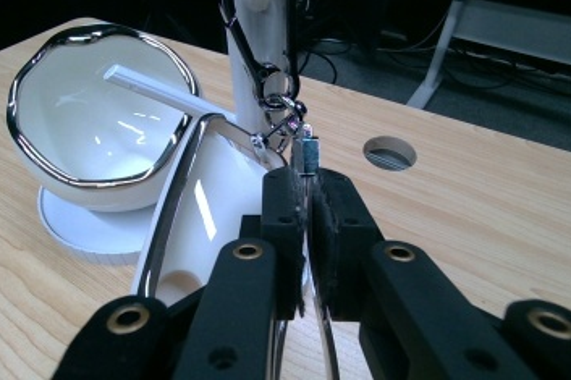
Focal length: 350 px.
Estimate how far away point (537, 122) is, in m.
1.405
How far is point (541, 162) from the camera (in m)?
0.323
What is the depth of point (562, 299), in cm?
23.3
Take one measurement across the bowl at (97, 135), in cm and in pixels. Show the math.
True size ≈ 12.4 cm
Opposite edges: (60, 196), (134, 31)
Size in pixels = √((134 - 60)² + (196 - 31)²) = 181 px
